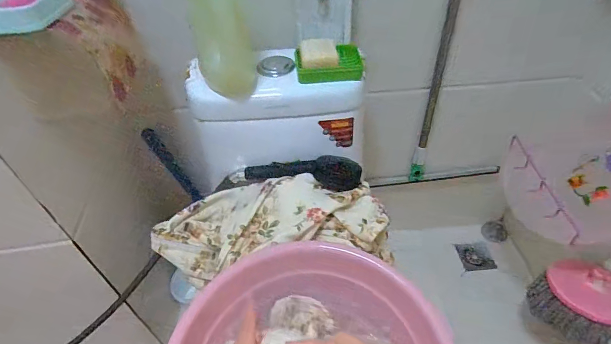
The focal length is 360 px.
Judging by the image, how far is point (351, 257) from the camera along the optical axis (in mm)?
552

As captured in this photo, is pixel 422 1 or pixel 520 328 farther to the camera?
pixel 520 328

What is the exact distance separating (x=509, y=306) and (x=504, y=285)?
0.061m

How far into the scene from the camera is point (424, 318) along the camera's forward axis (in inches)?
19.17

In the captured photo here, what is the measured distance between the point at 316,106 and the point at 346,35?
186mm

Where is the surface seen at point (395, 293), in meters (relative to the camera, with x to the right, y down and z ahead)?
(0.129, 0.175, 0.519)

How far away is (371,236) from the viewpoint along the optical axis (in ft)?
2.005

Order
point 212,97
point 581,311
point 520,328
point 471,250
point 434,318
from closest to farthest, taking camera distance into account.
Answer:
point 434,318, point 212,97, point 581,311, point 520,328, point 471,250

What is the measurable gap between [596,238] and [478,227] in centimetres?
48.0

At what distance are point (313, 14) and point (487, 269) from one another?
99.2cm

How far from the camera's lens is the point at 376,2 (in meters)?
0.726

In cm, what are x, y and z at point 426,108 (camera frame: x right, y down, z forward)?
(30.4, -15.9, 91.0)

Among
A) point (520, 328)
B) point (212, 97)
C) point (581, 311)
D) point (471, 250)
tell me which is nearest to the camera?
point (212, 97)

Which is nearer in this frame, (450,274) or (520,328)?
(520,328)

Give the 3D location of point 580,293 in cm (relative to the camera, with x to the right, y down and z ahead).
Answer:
(60.4, 26.5, 79.1)

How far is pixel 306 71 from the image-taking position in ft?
2.014

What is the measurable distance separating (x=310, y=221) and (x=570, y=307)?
66.1 cm

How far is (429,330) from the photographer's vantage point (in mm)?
477

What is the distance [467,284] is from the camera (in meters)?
1.227

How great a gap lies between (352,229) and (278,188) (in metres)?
0.150

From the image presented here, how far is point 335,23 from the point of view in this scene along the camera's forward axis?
71.1 centimetres

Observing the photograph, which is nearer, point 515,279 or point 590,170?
point 590,170

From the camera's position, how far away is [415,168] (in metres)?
1.076
